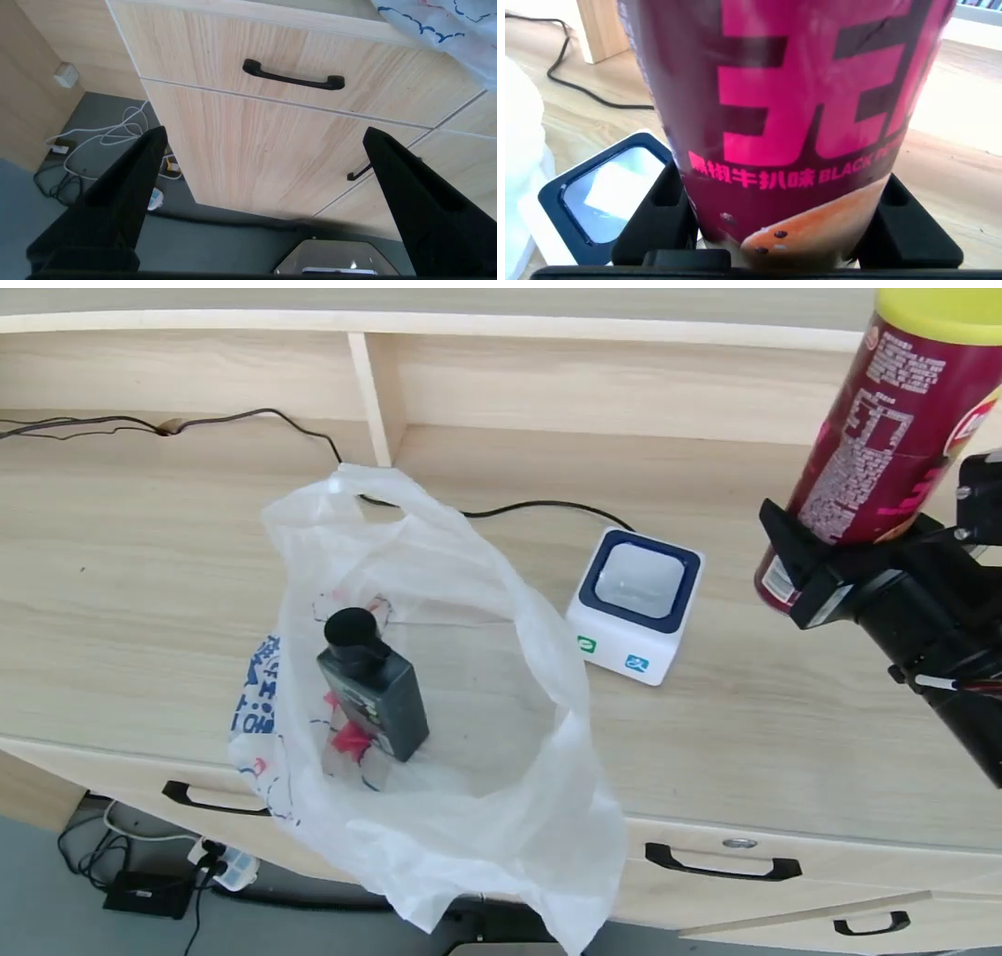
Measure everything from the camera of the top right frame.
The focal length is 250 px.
From the camera's point of view, is the can at pixel (800, 117) more than 9cm away? (yes/no)
Answer: no
Check which of pixel (899, 223) and pixel (600, 32) is farther from the camera. Reply in plain English.
Answer: From the camera's viewpoint, the farther of pixel (899, 223) and pixel (600, 32) is pixel (600, 32).
Estimate how far from the lens pixel (622, 52) is. Report lengths in cm. Reply in plain English.
Answer: From the lens, pixel (622, 52) is about 51.8cm away.
